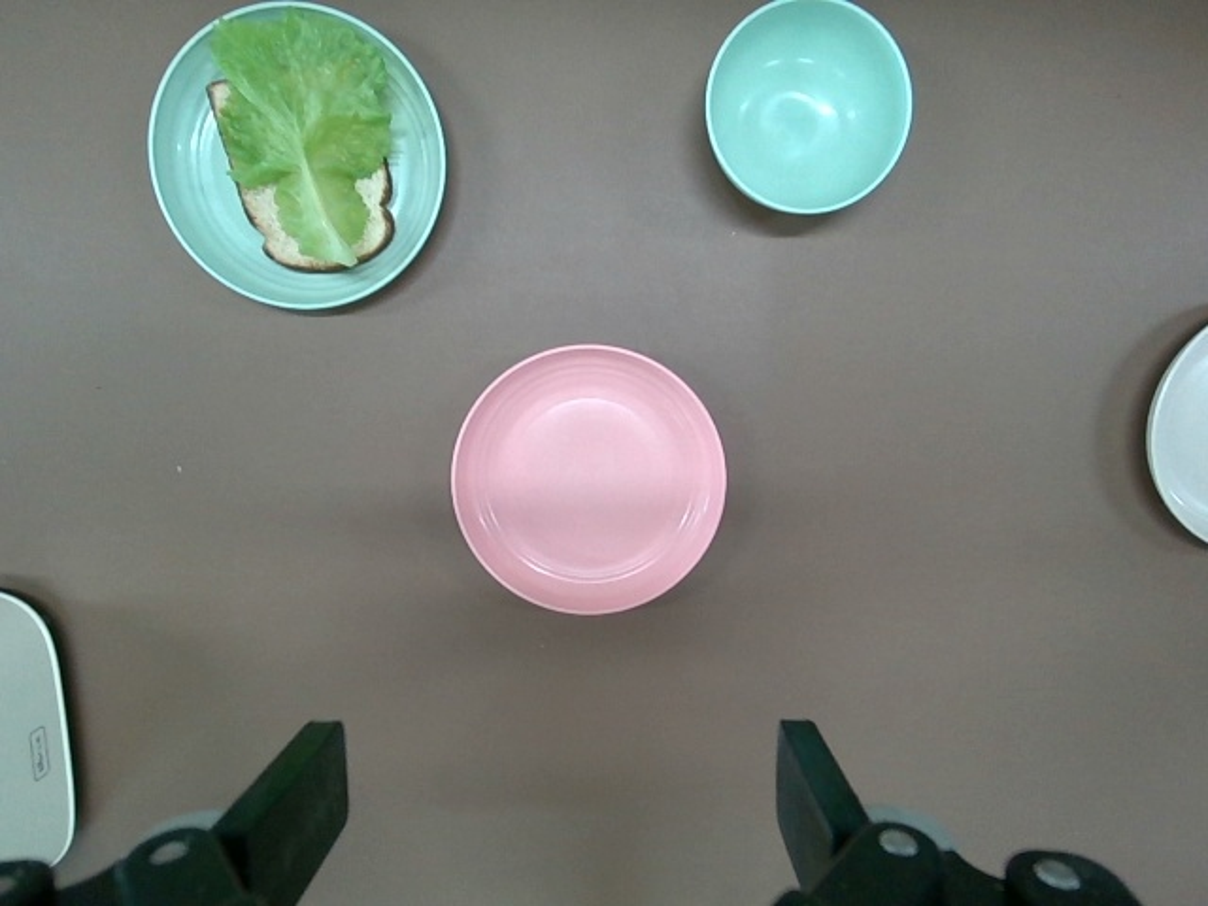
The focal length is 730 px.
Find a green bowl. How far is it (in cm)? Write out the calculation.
Location: (806, 93)
Edge pixels: (706, 106), (910, 106)
Size in the image = 910 - 706 = 204 px
True size ~ 13.5 cm
Distance from the camera = focal length * true size / size in the image = 730 * 13.5 / 204 = 48.3 cm
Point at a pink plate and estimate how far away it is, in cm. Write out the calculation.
Location: (589, 461)
Edge pixels: (466, 418), (711, 541)
Size in the image = sqrt((711 - 466)**2 + (541 - 418)**2) = 274 px
True size ~ 19.9 cm
Distance from the camera = focal length * true size / size in the image = 730 * 19.9 / 274 = 53.0 cm
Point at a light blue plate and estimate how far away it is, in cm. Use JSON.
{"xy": [195, 189], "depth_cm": 51.2}
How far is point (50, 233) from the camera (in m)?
0.526
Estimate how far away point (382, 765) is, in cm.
58.5
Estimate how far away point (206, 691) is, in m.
0.575
